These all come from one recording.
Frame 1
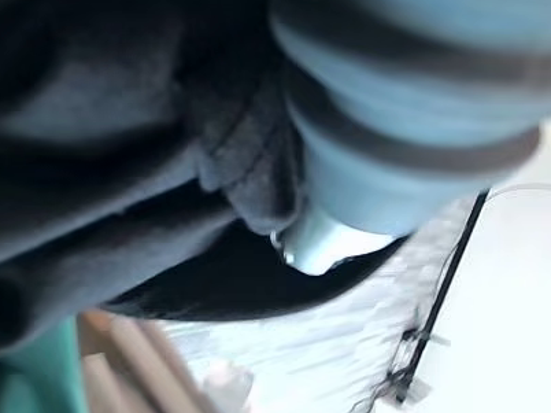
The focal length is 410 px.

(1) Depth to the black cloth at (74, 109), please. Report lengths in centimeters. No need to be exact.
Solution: Roughly 8 cm
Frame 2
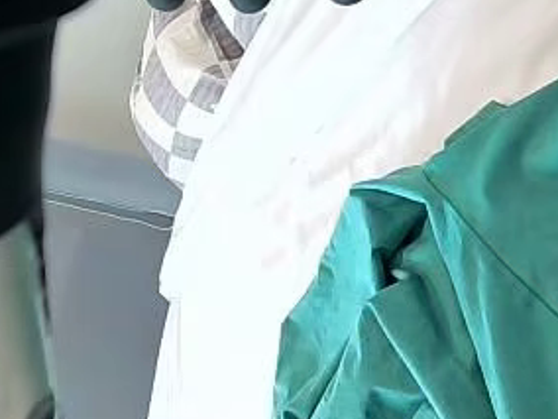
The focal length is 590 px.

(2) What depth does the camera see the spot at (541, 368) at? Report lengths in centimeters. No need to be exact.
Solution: Roughly 26 cm
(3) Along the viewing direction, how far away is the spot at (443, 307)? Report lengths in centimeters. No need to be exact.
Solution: Roughly 33 cm
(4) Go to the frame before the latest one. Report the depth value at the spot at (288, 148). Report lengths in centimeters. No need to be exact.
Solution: Roughly 9 cm
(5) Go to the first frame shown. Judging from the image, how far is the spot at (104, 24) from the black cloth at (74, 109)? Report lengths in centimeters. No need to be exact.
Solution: Roughly 3 cm
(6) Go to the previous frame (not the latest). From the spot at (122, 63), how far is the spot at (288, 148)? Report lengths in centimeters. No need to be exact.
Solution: Roughly 4 cm
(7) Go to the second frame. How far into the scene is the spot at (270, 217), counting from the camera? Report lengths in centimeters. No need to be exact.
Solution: Roughly 66 cm
